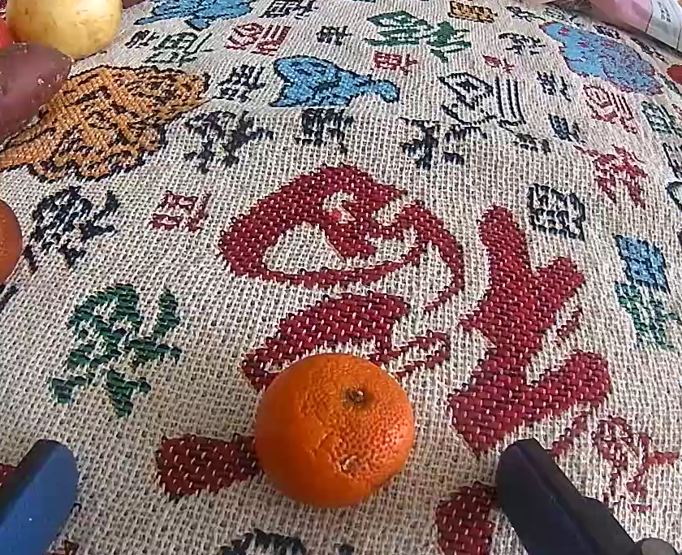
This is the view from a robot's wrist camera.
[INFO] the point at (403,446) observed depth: 10 centimetres
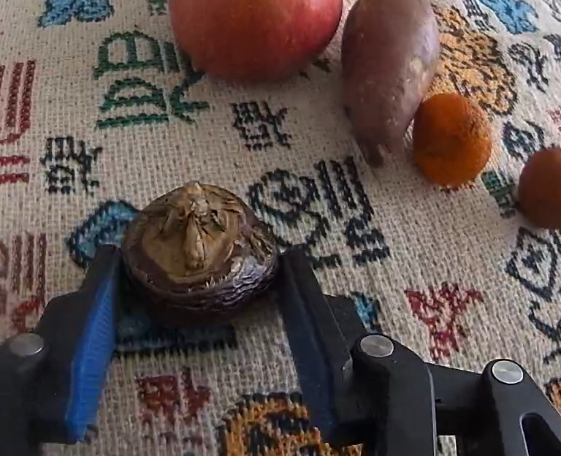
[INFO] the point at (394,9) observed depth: 15 centimetres
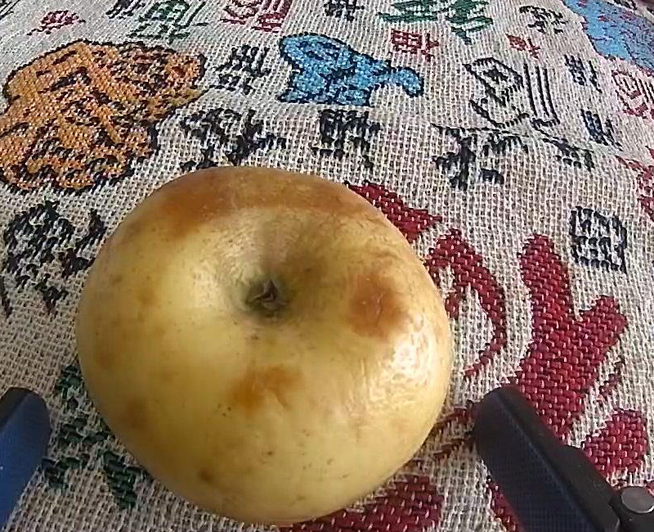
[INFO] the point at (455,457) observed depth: 11 centimetres
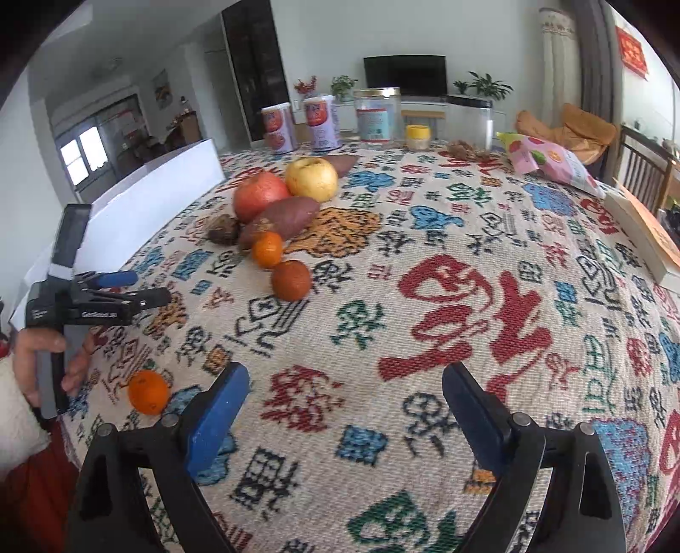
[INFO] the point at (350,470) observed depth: 11 centimetres
